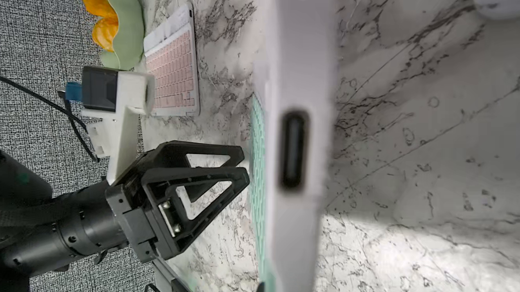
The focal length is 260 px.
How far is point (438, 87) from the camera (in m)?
0.143
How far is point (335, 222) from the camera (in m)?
0.209
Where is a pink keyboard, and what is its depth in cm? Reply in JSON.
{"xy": [169, 63], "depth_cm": 45.5}
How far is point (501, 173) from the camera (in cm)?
12.5
